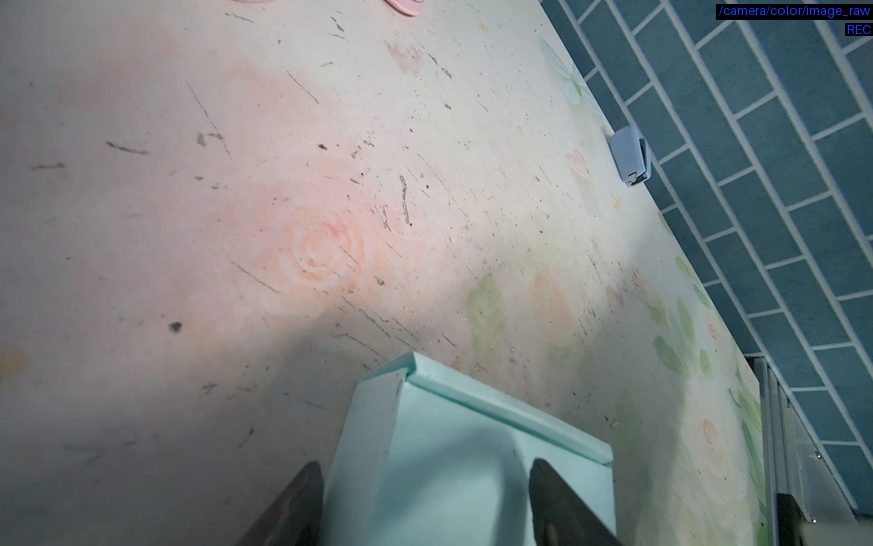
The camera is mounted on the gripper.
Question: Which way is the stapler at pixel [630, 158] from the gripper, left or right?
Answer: right

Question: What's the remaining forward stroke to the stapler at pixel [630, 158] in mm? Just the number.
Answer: 326

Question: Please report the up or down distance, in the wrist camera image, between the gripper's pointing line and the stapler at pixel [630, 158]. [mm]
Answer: up: 63

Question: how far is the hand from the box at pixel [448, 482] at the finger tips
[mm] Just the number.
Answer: 16

